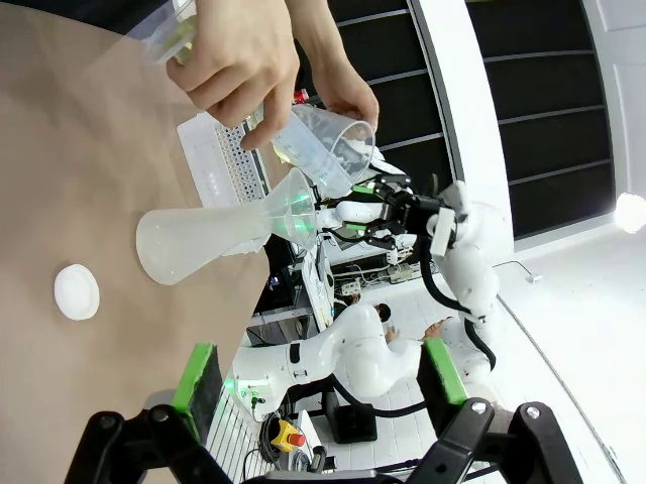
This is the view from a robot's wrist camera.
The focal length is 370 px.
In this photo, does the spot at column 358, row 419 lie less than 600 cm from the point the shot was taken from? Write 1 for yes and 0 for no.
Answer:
1
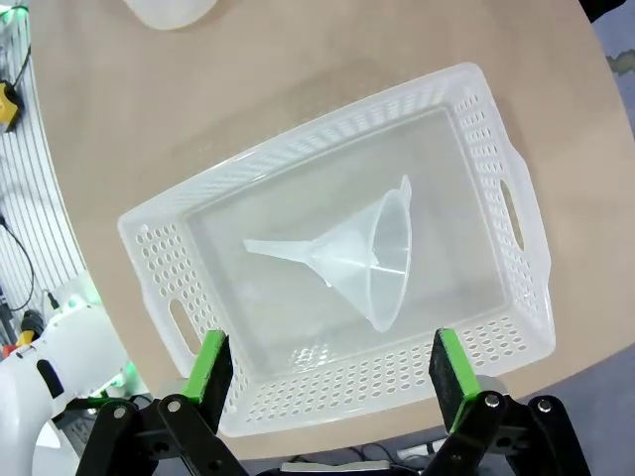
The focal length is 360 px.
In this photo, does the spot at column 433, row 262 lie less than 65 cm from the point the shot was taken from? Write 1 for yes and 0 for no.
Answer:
1
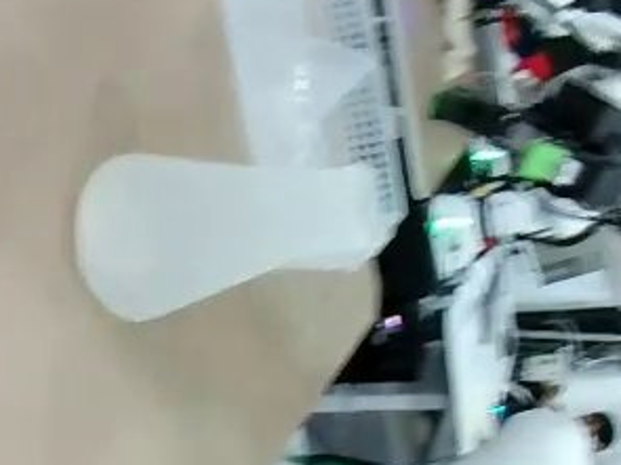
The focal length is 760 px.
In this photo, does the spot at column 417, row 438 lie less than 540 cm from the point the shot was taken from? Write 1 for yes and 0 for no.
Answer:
1
